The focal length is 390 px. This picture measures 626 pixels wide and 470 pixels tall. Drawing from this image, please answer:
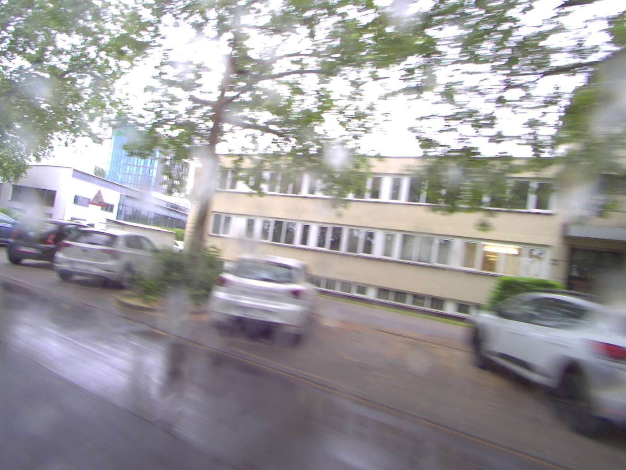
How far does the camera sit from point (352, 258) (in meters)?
20.3

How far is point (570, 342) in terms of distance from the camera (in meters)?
4.97

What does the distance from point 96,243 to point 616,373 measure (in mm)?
10153

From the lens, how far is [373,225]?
20.0m

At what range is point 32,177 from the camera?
5726cm

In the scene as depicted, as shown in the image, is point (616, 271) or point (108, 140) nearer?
point (108, 140)

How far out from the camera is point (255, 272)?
672cm

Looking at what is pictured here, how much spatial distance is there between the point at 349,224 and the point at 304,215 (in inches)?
106

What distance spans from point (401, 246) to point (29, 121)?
21.1m

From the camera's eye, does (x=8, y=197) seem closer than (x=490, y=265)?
No

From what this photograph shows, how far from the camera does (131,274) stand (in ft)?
33.1

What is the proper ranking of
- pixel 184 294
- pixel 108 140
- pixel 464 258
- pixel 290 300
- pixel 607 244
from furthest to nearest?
pixel 464 258
pixel 607 244
pixel 108 140
pixel 184 294
pixel 290 300

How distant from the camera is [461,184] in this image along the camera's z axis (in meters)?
9.24

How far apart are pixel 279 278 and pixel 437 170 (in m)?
4.18

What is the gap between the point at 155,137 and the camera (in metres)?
14.4

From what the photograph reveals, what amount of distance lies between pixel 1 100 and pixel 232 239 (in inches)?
513

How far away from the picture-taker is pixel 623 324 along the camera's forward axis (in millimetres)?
4491

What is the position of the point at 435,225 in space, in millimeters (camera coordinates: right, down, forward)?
(5834, -428, 18740)

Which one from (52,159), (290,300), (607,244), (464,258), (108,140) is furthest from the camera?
(52,159)

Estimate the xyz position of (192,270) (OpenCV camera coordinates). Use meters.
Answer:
(-3.03, 0.86, 9.57)

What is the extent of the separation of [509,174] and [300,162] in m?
7.28

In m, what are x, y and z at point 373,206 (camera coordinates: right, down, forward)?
(3.11, -1.37, 20.15)

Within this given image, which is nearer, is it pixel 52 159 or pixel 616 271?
pixel 616 271
